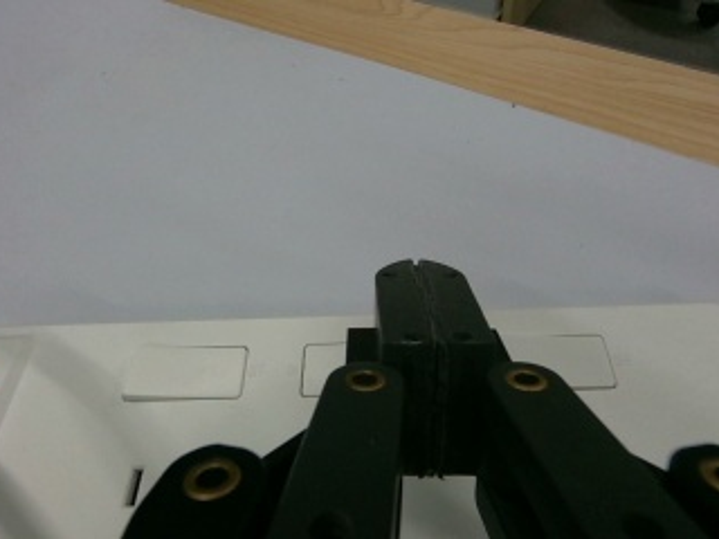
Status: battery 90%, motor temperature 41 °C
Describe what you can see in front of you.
My black gripper reaches in from the bottom of the view, over a white plastic surface with rounded rectangular outlines on it. Beyond that is a plain, pale grey-blue surface with nothing resting on it. A strip of light wood grain runs along the far edge, with a dark area past it at the top right.
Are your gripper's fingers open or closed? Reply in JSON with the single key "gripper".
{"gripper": "closed"}
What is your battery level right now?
My battery is at 90%.
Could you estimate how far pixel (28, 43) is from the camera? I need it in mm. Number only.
271
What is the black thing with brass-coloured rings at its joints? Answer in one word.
Gripper
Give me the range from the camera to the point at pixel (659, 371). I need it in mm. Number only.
111
